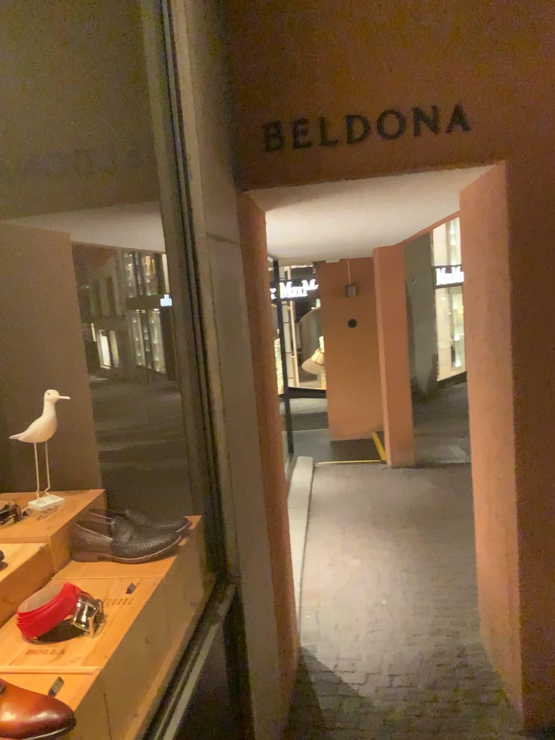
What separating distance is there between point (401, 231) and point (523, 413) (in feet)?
8.40

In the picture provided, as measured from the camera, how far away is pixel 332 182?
2205 mm

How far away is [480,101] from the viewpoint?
2.08m

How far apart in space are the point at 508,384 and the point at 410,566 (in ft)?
6.96

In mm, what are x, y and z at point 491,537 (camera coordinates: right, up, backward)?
(869, -710, -2488)

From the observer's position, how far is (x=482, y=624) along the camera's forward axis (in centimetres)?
267

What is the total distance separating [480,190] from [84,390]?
157 centimetres

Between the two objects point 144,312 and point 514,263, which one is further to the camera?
point 514,263

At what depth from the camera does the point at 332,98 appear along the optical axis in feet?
6.93

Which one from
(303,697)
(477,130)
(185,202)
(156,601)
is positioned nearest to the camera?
(156,601)

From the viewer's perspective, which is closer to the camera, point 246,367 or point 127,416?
point 127,416

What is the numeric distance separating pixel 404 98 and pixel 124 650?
1.87 m

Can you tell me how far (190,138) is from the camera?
166 cm

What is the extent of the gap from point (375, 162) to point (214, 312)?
0.85m

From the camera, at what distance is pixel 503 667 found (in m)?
2.43

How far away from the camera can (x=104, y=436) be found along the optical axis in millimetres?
1796

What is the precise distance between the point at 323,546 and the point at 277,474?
6.66 feet

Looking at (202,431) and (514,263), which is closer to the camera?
(202,431)

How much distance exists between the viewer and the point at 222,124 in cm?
209

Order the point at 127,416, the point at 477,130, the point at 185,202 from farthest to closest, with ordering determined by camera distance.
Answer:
the point at 477,130 > the point at 127,416 > the point at 185,202

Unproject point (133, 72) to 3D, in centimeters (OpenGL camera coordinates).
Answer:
(-38, 78, -165)

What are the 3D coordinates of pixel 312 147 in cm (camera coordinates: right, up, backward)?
(12, 74, -214)

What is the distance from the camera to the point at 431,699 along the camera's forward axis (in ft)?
8.44
